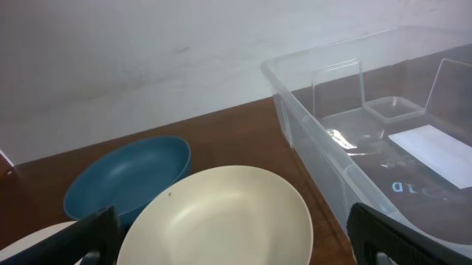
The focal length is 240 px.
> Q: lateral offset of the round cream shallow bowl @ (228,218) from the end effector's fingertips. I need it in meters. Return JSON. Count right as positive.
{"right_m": -0.010}
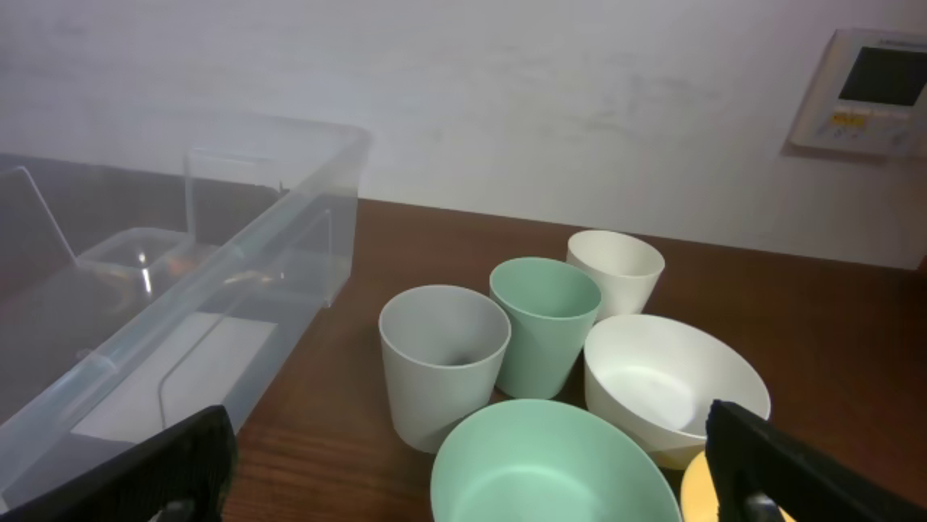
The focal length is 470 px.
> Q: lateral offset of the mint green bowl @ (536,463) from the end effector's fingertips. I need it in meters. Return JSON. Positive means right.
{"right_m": 0.045}
